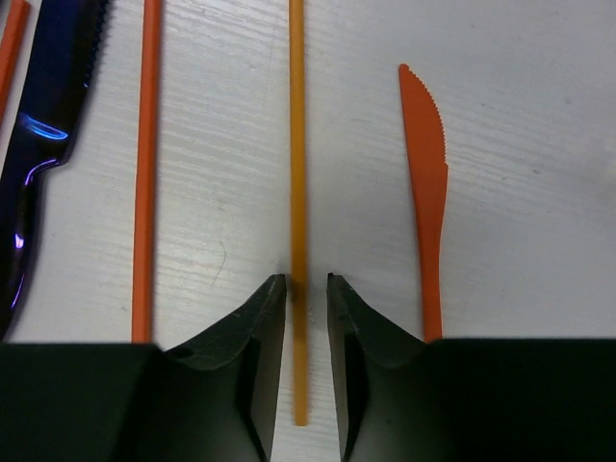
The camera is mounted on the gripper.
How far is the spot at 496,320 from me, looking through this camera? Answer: about 6in
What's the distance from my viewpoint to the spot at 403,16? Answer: about 5in
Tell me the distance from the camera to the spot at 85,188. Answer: about 6in
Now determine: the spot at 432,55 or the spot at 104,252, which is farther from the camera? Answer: the spot at 104,252
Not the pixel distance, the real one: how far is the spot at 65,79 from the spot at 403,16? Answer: about 5in
